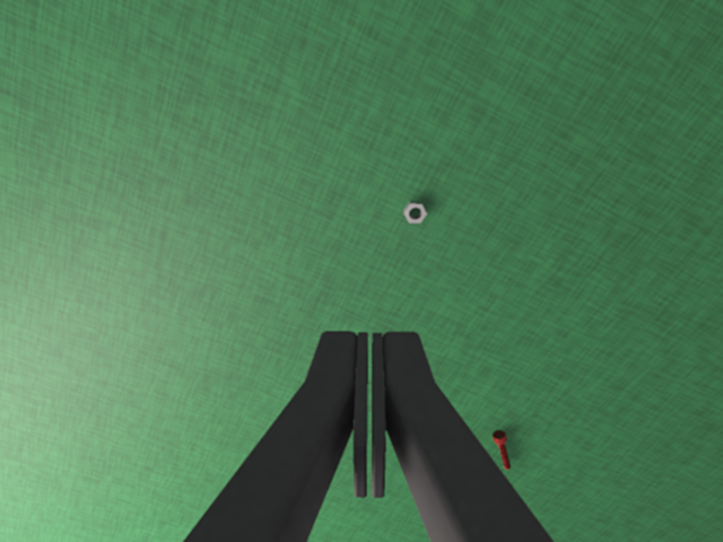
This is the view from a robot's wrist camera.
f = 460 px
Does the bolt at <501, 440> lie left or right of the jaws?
It's right for the bolt at <501, 440>.
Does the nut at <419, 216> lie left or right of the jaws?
It's right for the nut at <419, 216>.
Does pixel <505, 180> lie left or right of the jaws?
It's right for pixel <505, 180>.
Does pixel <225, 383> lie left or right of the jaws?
It's left for pixel <225, 383>.
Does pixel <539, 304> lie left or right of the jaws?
It's right for pixel <539, 304>.
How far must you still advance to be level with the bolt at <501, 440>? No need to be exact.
Estimated 0.18 m.
